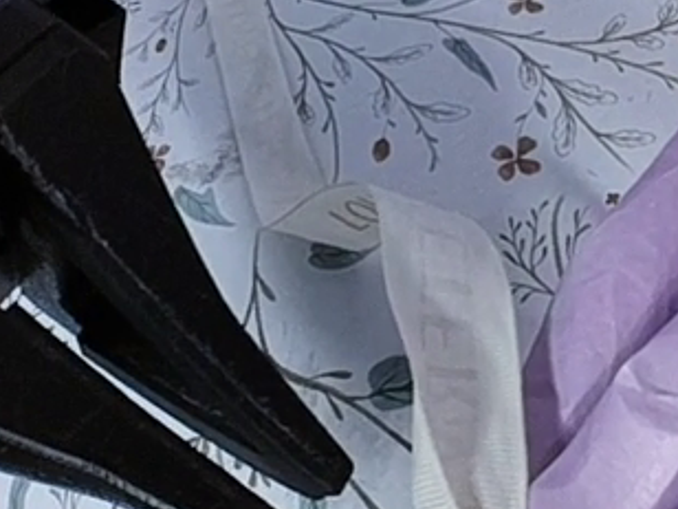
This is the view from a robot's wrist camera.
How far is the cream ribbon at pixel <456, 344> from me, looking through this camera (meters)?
Roughly 0.118 m.
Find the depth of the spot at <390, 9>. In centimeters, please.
Roughly 24.9 cm.
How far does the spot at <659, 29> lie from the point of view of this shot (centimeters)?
Roughly 19.9 cm.
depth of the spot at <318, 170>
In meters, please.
Roughly 0.227 m.
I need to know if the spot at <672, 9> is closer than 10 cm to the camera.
No.
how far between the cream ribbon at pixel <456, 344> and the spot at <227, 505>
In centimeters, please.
Roughly 4.4 cm.
